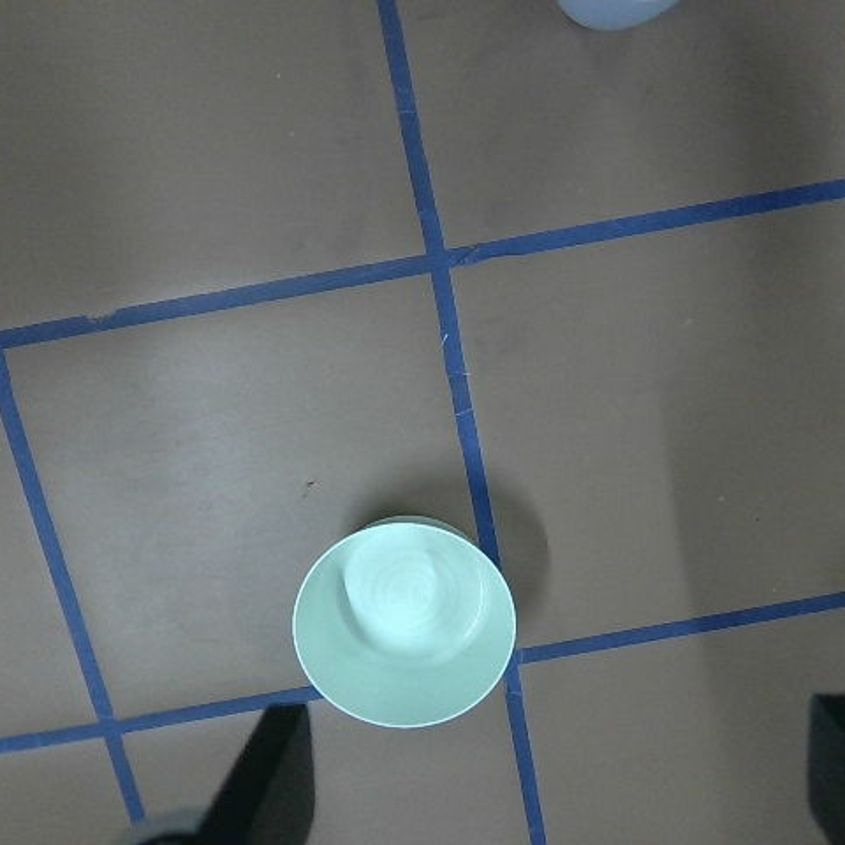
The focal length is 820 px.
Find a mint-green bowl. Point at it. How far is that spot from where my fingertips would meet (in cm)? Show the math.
Where the fingertips would meet: at (555, 717), depth ≈ 16.0 cm
Mint-green bowl: at (404, 618), depth ≈ 48.0 cm
Forward = object depth - fingertip depth = 48.0 - 16.0 = 32.0 cm
Right of the fingertips ≈ -6.5 cm
Down from the fingertips ≈ 5.7 cm
Straight-line distance = √(forward² + right² + down²) = √(32.0² + (-6.5)² + 5.7²) = 33.1 cm
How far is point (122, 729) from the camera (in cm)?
49.3
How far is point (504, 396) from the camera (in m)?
0.45
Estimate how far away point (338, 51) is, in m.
0.41
